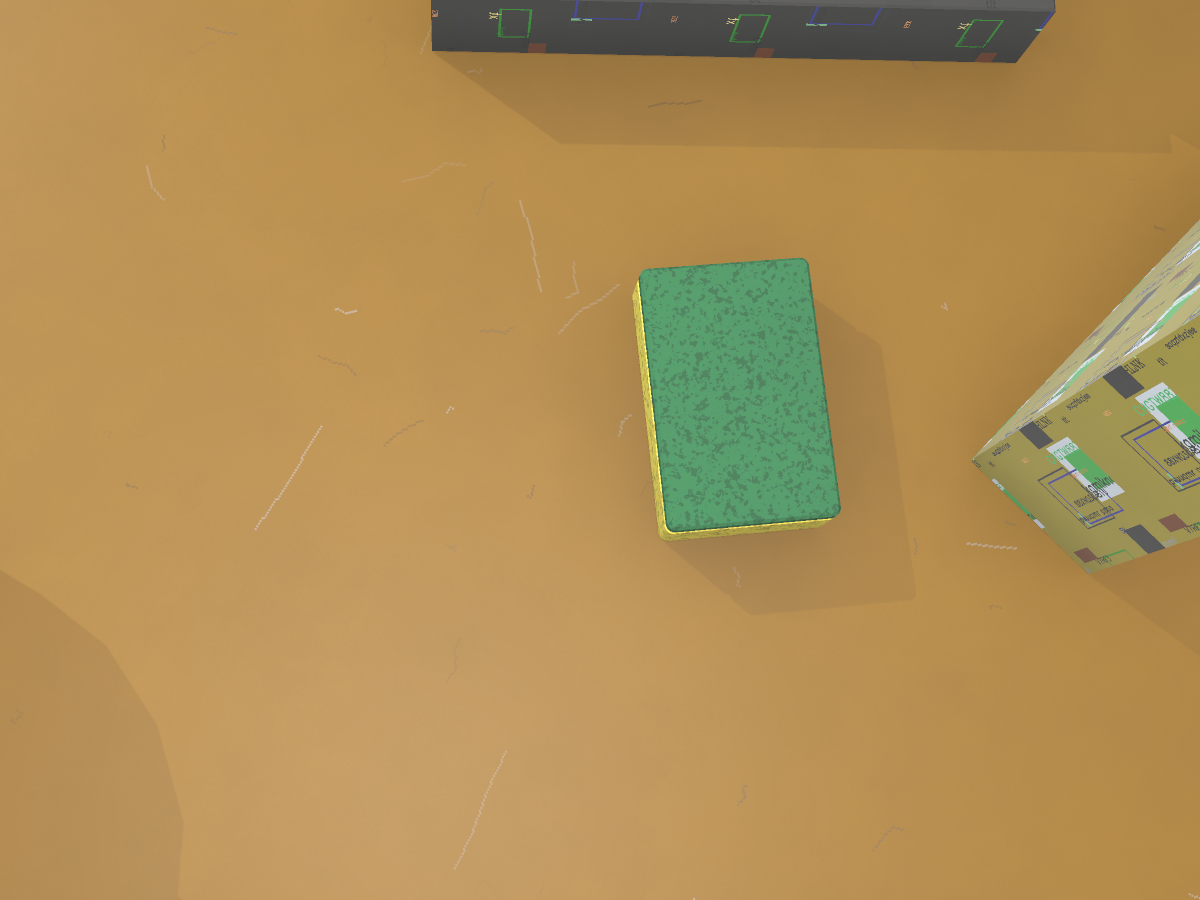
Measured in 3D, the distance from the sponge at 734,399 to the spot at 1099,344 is 121 millimeters.
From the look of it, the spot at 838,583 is 581 millimeters from the camera.
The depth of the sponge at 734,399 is 563 millimeters.
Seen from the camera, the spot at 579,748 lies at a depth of 562 millimeters.
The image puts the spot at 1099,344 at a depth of 551 millimeters.
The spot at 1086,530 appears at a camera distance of 562 millimeters.
